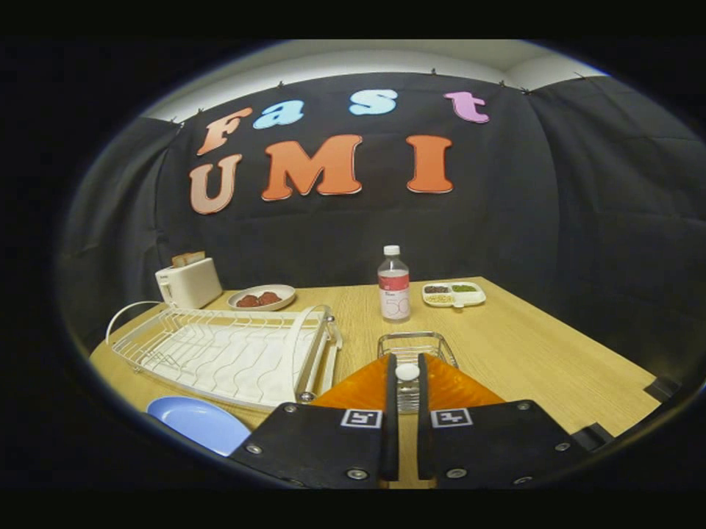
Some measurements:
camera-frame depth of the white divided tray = 555 mm
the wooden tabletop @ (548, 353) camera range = 272 mm
